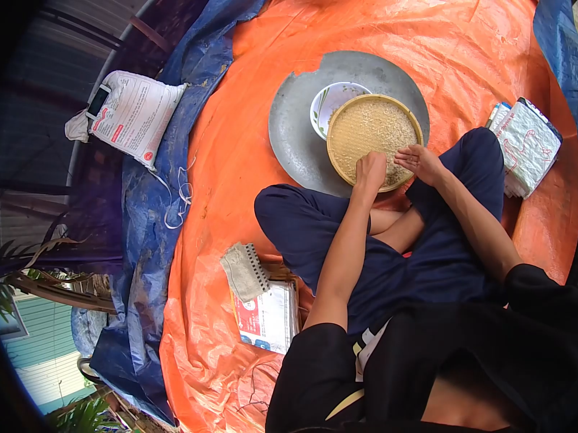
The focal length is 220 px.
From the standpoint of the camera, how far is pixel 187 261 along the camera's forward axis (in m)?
0.896

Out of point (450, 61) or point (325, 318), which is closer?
point (325, 318)

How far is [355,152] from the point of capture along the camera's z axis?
562 millimetres

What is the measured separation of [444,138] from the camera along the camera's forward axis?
1.746 feet

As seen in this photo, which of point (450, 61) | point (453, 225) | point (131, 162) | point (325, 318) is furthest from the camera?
point (131, 162)

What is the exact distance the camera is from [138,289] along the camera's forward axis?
0.800 m

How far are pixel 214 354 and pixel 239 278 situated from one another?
0.512 metres

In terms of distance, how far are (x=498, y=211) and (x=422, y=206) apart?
0.195 meters

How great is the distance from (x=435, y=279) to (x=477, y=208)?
0.167 meters

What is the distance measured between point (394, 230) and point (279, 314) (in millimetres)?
415

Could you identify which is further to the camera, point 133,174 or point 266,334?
point 133,174

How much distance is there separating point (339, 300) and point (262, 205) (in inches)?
11.41

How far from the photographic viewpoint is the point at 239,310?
0.706 meters

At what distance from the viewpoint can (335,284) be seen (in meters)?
0.385

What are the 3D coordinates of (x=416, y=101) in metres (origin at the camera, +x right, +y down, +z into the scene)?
(0.377, -0.352, 0.527)

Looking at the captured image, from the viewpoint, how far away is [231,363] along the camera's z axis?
2.650ft

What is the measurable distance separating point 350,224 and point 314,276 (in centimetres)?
14.0

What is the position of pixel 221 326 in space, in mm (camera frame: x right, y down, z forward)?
(-291, 454, 812)

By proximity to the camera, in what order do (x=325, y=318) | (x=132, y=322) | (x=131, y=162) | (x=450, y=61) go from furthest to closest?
(x=131, y=162)
(x=132, y=322)
(x=450, y=61)
(x=325, y=318)

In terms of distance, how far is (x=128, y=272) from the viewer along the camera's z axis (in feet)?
3.107

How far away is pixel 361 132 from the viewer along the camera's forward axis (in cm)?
54.7

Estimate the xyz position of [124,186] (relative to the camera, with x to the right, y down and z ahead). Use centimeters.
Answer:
(-81.6, -13.3, 86.4)

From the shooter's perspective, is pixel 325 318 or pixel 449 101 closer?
pixel 325 318
